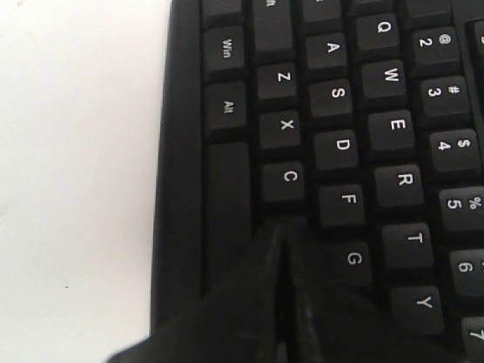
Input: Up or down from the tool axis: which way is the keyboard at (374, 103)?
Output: up
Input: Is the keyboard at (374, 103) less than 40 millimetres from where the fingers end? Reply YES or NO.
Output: NO
